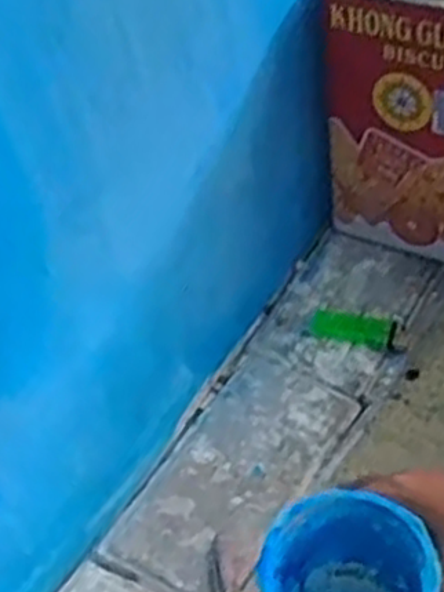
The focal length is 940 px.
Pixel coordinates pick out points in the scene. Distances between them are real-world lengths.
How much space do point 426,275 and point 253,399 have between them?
199mm

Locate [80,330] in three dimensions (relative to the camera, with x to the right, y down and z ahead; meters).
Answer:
(-0.091, 0.023, 0.622)

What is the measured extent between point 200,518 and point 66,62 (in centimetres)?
33.6

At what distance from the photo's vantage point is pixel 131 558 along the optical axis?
0.68 metres

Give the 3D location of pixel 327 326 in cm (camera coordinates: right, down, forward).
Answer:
(9.0, 2.6, 79.6)

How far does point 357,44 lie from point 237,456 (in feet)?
1.08

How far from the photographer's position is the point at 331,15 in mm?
734

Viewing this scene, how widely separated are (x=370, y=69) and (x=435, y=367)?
0.790 feet

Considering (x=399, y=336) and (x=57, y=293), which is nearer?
(x=57, y=293)

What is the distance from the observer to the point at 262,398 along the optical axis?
760mm

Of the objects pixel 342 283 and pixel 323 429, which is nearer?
pixel 323 429

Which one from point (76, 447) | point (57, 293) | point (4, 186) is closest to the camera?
point (4, 186)

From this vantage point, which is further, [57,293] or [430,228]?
[430,228]

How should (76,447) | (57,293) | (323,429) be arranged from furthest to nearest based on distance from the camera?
1. (323,429)
2. (76,447)
3. (57,293)

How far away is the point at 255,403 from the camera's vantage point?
758mm

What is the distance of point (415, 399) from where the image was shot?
0.73m

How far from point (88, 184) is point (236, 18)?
17.2 centimetres

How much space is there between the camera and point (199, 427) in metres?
0.75

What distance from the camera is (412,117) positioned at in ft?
2.43

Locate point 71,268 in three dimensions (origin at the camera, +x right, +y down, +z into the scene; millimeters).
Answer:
(-93, -17, 595)

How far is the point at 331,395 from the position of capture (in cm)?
75.6

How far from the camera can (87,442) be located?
657mm

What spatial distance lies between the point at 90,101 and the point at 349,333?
0.33 m
